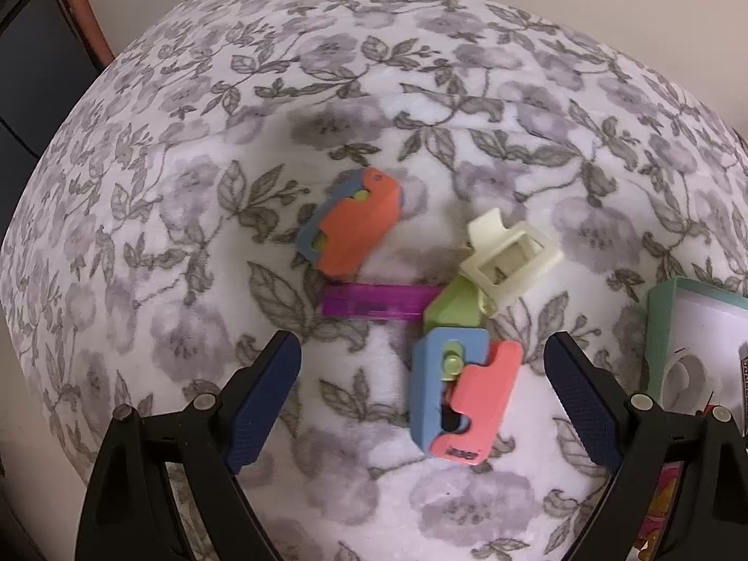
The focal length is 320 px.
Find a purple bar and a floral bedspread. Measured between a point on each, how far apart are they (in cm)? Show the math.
Purple bar: at (352, 301), depth ≈ 17.5 cm
Floral bedspread: at (151, 270), depth ≈ 18.5 cm
Gap across the image ≈ 17.0 cm
Depth gap = 18.5 - 17.5 = 1.0 cm
Distance = √(gap across the image² + depth gap²) = √(17.0² + 1.0²) = 17.0 cm
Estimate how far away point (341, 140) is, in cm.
22.9
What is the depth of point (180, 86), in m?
0.265
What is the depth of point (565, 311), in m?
0.187
